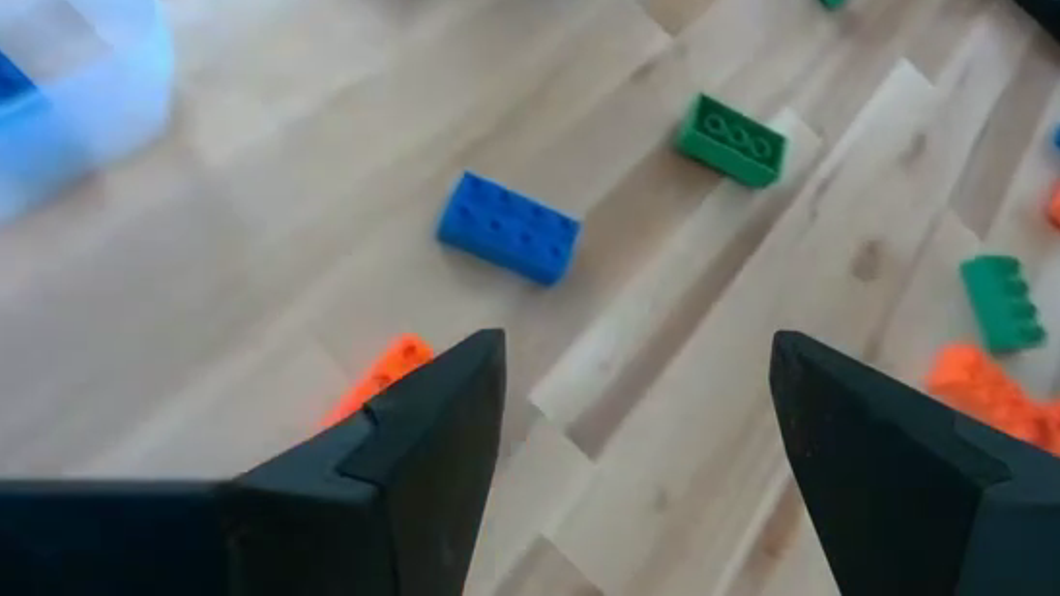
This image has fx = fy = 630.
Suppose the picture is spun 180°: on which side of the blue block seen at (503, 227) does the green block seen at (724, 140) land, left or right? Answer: left
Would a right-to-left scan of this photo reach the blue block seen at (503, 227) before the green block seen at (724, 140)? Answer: no
